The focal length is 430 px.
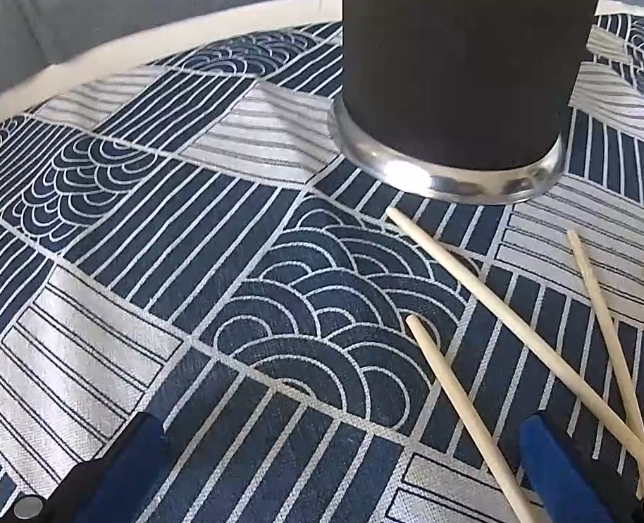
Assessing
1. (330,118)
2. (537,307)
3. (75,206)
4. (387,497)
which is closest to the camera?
(387,497)

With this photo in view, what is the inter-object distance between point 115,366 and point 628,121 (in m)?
0.30

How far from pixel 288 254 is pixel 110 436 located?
0.09m

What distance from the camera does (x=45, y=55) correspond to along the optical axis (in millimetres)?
290

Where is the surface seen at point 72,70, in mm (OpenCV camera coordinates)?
(-211, -165, 299)

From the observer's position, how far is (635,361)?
0.12m

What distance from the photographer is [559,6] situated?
114 mm

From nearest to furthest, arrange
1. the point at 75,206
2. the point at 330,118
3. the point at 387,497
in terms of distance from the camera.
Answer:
1. the point at 387,497
2. the point at 75,206
3. the point at 330,118

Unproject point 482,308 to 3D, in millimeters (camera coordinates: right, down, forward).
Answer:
(52, 15, 135)

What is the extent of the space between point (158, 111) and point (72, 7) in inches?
6.86

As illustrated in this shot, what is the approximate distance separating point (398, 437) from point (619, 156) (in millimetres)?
194

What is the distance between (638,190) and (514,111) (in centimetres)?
9.1

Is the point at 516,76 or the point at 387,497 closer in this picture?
the point at 387,497

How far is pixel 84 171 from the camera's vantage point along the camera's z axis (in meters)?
0.19

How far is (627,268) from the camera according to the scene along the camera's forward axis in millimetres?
143

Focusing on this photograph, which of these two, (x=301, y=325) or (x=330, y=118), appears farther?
(x=330, y=118)

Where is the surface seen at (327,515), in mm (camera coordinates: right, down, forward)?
(1, 64, 97)

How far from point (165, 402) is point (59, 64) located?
0.34 meters

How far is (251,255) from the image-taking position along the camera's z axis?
153 mm

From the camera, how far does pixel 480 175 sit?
16.6 cm

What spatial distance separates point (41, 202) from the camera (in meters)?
0.18

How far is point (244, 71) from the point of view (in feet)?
0.80
